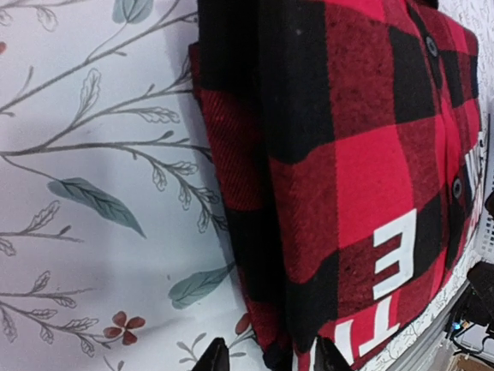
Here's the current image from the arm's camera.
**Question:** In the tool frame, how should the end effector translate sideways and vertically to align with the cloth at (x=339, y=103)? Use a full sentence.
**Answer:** You'd move 1.9 centimeters to the right and 7.9 centimeters up.

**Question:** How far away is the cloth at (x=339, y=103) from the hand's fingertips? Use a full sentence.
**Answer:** The cloth lies roughly 8.4 centimeters from the fingertips.

